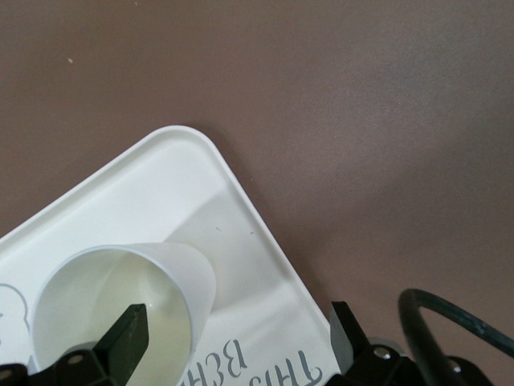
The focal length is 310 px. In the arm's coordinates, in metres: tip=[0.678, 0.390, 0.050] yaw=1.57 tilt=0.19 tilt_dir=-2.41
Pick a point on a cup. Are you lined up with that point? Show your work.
Cup: at (75, 321)
Where the gripper would land: (251, 283)
Offset right in the picture ≈ -0.085 m
Offset up in the picture ≈ -0.006 m
Picture right, in the arm's axes = (cos(yaw), sin(yaw)) = (cos(1.57), sin(1.57)) = (0.001, 1.000)
Picture up, in the arm's axes = (-sin(yaw), cos(yaw)) = (-1.000, 0.001)
Move = offset right × picture right + offset up × picture up = -0.085 × (0.001, 1.000) + (-0.006) × (-1.000, 0.001) = (0.006, -0.085) m
Target = tip + move = (0.678, 0.390) + (0.006, -0.085) = (0.684, 0.305) m
Length of the move = √(0.006² + (-0.085)²) = 0.085 m
Lined up (within 0.02 m)? 0.085 ≥ 0.02, so no
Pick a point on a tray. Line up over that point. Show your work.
Tray: at (170, 189)
Where the gripper would land: (251, 283)
Offset right in the picture ≈ -0.055 m
Offset up in the picture ≈ 0.065 m
Picture right, in the arm's axes = (cos(yaw), sin(yaw)) = (cos(1.57), sin(1.57)) = (0.001, 1.000)
Picture up, in the arm's axes = (-sin(yaw), cos(yaw)) = (-1.000, 0.001)
Move = offset right × picture right + offset up × picture up = -0.055 × (0.001, 1.000) + 0.065 × (-1.000, 0.001) = (-0.065, -0.055) m
Target = tip + move = (0.678, 0.390) + (-0.065, -0.055) = (0.613, 0.335) m
Length of the move = √((-0.065)² + (-0.055)²) = 0.085 m
Lined up before moving (within 0.02 m)? 0.085 ≥ 0.02, so no
